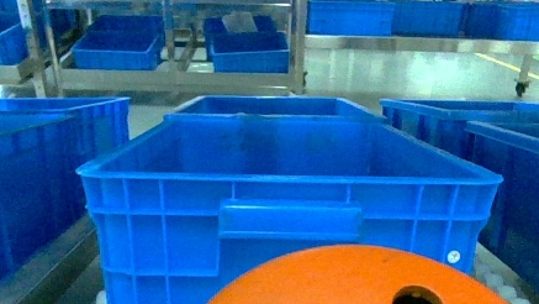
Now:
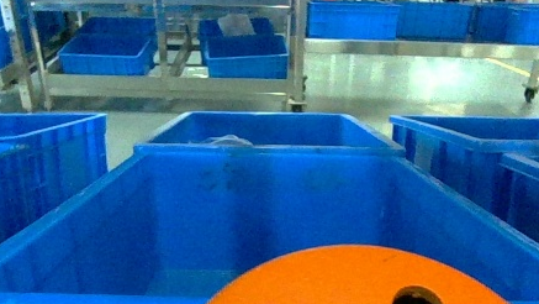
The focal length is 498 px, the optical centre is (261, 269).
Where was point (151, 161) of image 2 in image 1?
[178, 126]
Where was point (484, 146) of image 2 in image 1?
[451, 115]
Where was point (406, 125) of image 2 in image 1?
[393, 105]
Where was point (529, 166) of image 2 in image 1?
[489, 129]
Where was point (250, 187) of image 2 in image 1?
[260, 148]
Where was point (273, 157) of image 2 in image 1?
[278, 123]
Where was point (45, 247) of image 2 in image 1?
[122, 164]
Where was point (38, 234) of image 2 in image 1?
[119, 153]
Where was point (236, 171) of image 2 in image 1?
[248, 134]
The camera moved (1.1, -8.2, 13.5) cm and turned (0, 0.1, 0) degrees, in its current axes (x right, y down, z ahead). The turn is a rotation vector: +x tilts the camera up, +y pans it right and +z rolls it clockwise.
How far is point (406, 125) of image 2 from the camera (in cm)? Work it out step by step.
Same point in image 1: (393, 105)
Lens distortion: small
Corrected for the turn = (393, 105) rotated by (0, -0.1, 0) degrees = (392, 105)
Shift in y = 105 − 125 = -20 px
Pixels from centre = 105 − 269 = -164 px
Depth = (focal length × move down − pixels from centre × move ahead) ÷ shift = (498 × (-8.2) − (-164) × 13.5) ÷ (-20) = (-4083.6 − (-2214)) ÷ (-20) = -1869.6 ÷ (-20) = 93.5 cm
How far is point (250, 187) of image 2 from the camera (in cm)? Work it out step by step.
Same point in image 1: (260, 148)
Lens distortion: small
Corrected for the turn = (260, 148) rotated by (0, -0.1, 0) degrees = (259, 148)
Shift in y = 148 − 187 = -39 px
Pixels from centre = 148 − 269 = -121 px
Depth = (focal length × move down − pixels from centre × move ahead) ÷ shift = (498 × (-8.2) − (-121) × 13.5) ÷ (-39) = (-4083.6 − (-1633.5)) ÷ (-39) = -2450.1 ÷ (-39) = 62.8 cm
